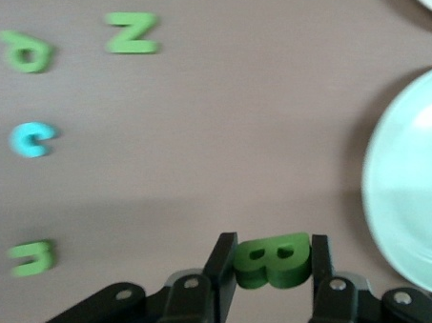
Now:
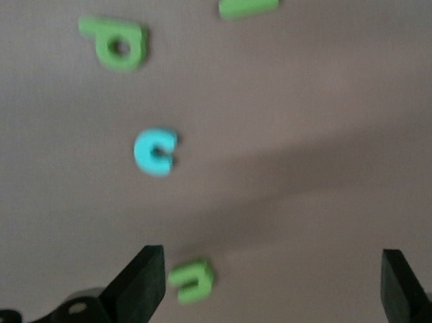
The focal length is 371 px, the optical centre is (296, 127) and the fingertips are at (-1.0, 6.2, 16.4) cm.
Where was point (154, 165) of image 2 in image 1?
[25, 148]
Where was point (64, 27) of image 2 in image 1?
out of view
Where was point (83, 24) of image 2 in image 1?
[4, 34]
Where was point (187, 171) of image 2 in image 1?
[54, 159]
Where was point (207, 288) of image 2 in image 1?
[40, 268]
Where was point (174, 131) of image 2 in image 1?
[52, 126]
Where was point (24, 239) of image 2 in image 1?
out of view
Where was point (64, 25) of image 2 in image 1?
out of view
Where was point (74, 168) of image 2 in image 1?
out of view
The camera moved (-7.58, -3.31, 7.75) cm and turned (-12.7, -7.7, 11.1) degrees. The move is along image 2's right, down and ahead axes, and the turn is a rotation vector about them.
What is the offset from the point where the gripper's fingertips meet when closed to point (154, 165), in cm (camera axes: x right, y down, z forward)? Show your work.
Match in image 1: (25, 148)
Lens distortion: small
Corrected for the turn = (25, 148) rotated by (12.7, 7.7, -11.1) degrees = (96, 111)
Parallax in x = 96 − 154 = -58 px
Pixels from centre = 96 − 296 = -200 px
Depth = (focal length × move right − pixels from centre × move ahead) ÷ parallax = (371 × (-7.58) − (-200) × 7.75) ÷ (-58) = (-2812.18 − (-1550)) ÷ (-58) = -1262.18 ÷ (-58) = 21.8 cm
Right of the camera = (x − centre x) × depth ÷ focal length = (154 − 296) × 21.8 ÷ 371 = -8.3 cm
Down from the camera = (y − centre y) × depth ÷ focal length = (165 − 127) × 21.8 ÷ 371 = 2.2 cm
From the fingertips = (right, down, depth) − fingertips = (-8.3, 2.2, 21.8) − (-1.0, 6.2, 16.4) = (-7.3, -4.0, 5.4) cm
If I closed now, would that point be between the fingertips? no
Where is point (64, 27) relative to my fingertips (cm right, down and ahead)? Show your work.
Match in image 1: out of view, so can't triangulate
Depth by eye ≈ 19.6 cm
Right of the camera ≈ -12.4 cm
Down from the camera ≈ -5.4 cm
From the fingertips = (right, down, depth) − fingertips = (-12.4, -5.4, 19.6) − (-1.0, 6.2, 16.4) = (-11.4, -11.6, 3.2) cm
If I closed now, would that point be between the fingertips? no
